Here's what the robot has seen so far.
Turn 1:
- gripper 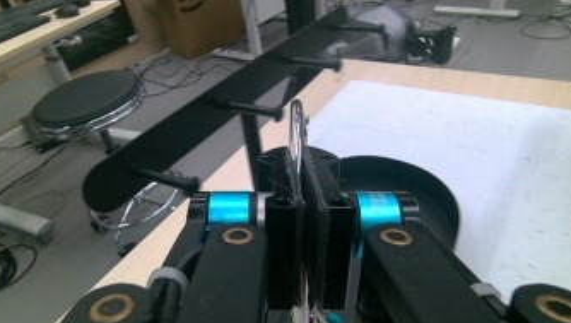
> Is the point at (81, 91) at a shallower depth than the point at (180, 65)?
yes
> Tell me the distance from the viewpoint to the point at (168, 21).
The point at (168, 21) is at a depth of 2.45 m.
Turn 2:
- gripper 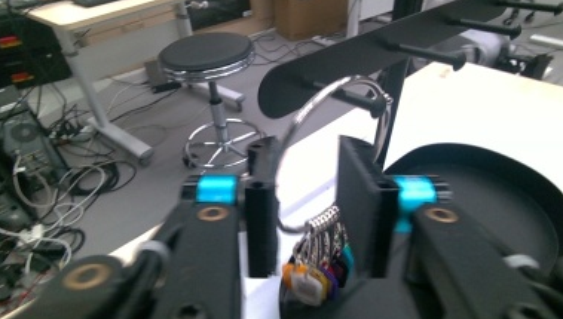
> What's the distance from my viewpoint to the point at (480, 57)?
The point at (480, 57) sits 1.67 m from the camera.
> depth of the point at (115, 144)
The depth at the point at (115, 144) is 1.55 m.
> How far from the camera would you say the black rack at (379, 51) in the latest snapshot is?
The distance between the lens and the black rack at (379, 51) in the latest snapshot is 0.18 m.
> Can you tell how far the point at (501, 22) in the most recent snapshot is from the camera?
The z-distance from the camera to the point at (501, 22) in the most recent snapshot is 2.49 m.
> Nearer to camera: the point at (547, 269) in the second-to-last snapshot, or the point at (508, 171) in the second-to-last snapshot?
Between the point at (547, 269) in the second-to-last snapshot and the point at (508, 171) in the second-to-last snapshot, the one closer to the camera is the point at (547, 269) in the second-to-last snapshot.
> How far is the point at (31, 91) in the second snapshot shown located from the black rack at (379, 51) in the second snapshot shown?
The actual distance between the point at (31, 91) in the second snapshot shown and the black rack at (379, 51) in the second snapshot shown is close to 2.56 m.
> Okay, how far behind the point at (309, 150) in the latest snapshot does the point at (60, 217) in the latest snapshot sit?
The extra depth of the point at (60, 217) in the latest snapshot over the point at (309, 150) in the latest snapshot is 0.78 m.
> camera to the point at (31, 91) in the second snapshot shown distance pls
The depth at the point at (31, 91) in the second snapshot shown is 2.07 m.
